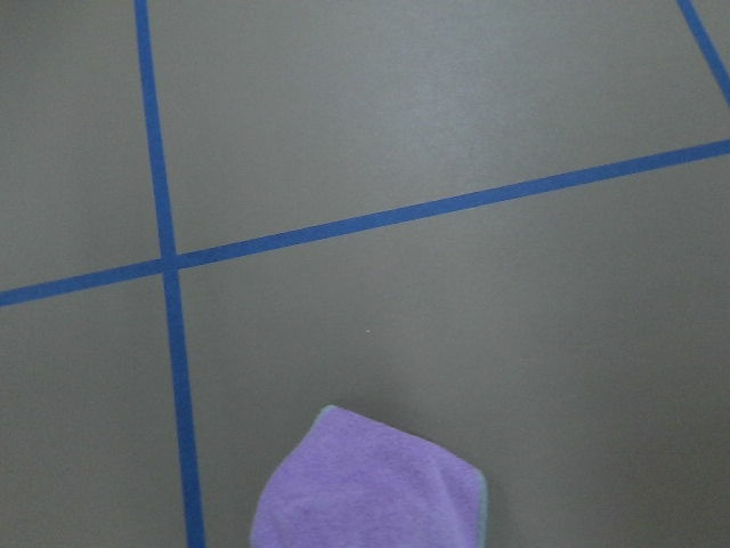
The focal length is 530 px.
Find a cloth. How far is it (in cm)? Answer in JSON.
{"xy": [363, 484], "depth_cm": 26.5}
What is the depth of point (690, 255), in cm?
32.6
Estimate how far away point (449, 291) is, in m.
0.326
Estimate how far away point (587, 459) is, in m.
0.295
